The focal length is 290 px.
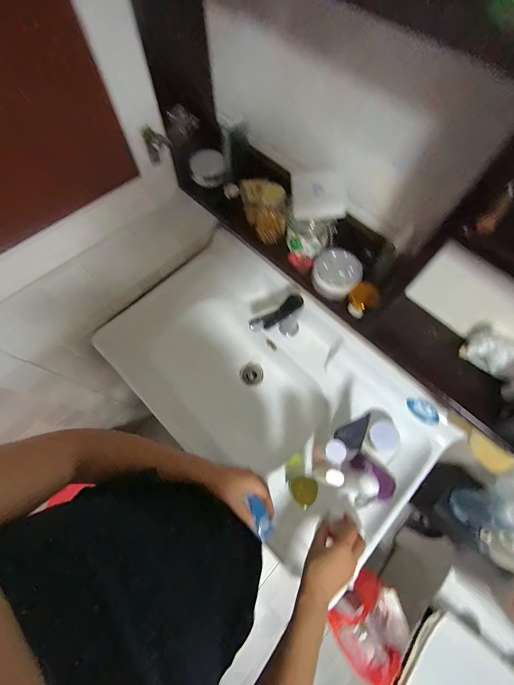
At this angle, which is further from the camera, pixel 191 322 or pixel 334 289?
pixel 191 322

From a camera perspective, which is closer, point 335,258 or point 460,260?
point 460,260

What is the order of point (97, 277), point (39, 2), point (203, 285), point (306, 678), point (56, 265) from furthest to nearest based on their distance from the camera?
point (203, 285) > point (97, 277) > point (56, 265) > point (306, 678) > point (39, 2)

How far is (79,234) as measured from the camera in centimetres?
52.3

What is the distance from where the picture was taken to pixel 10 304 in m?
0.532

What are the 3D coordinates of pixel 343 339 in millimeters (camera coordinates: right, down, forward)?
(221, -8, 739)

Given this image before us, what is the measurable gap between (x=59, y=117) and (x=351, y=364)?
0.692 m

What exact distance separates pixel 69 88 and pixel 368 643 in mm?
1432

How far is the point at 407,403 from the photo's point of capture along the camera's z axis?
66.4 cm

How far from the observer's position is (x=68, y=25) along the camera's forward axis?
0.293m

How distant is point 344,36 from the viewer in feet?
1.090

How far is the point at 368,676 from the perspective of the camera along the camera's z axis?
0.874 meters

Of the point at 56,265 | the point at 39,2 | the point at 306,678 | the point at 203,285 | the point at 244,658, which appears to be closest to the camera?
the point at 39,2

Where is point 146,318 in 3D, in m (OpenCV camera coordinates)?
(-0.306, -0.066, 0.800)

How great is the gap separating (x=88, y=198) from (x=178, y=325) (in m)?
0.398

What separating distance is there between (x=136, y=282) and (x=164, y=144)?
0.341 meters

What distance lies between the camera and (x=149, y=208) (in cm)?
58.3

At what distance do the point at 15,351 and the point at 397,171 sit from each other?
30.52 inches

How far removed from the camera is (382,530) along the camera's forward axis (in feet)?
1.917

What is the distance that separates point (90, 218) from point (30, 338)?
304 mm

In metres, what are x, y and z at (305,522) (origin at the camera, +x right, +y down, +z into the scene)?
(0.105, 0.389, 0.623)

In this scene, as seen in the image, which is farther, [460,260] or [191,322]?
[191,322]

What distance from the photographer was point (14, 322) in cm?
56.7
